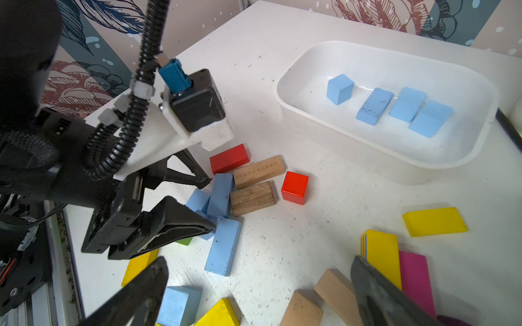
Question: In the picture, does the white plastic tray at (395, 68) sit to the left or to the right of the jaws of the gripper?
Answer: right

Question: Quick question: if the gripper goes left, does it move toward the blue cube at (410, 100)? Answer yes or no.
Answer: no

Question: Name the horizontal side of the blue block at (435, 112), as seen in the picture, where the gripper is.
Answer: left

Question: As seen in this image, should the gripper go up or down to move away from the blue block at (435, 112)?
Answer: down

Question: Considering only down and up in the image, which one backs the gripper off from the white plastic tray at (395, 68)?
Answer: down

